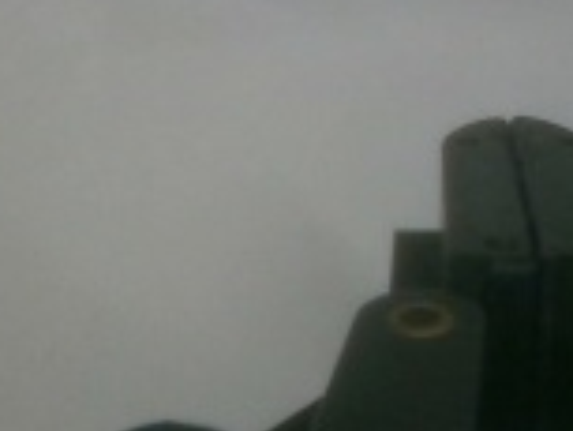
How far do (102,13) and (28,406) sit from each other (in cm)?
8.4

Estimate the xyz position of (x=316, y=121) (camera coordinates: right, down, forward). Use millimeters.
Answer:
(7, -20, 175)

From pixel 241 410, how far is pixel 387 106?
2.66 inches

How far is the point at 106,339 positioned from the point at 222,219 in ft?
0.103

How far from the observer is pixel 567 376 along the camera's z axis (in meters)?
0.079

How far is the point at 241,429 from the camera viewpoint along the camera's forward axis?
16.2cm

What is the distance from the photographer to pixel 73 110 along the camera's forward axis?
184 mm

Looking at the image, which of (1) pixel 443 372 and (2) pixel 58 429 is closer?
(1) pixel 443 372

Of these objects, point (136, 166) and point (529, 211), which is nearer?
point (529, 211)

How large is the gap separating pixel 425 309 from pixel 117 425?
105 mm

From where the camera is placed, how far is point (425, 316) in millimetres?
75

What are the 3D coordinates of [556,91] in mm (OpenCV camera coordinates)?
(58, -27, 169)

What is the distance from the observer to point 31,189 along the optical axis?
0.181m

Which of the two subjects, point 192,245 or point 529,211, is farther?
point 192,245

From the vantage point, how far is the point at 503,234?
8.2cm

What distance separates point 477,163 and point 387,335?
3.2cm

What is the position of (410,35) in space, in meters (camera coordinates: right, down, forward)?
(0.028, -0.040, 0.177)

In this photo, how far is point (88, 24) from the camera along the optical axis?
189mm

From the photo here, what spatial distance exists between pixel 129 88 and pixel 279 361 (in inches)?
2.66

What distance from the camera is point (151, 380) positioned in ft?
0.547

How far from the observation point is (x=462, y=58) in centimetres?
17.4
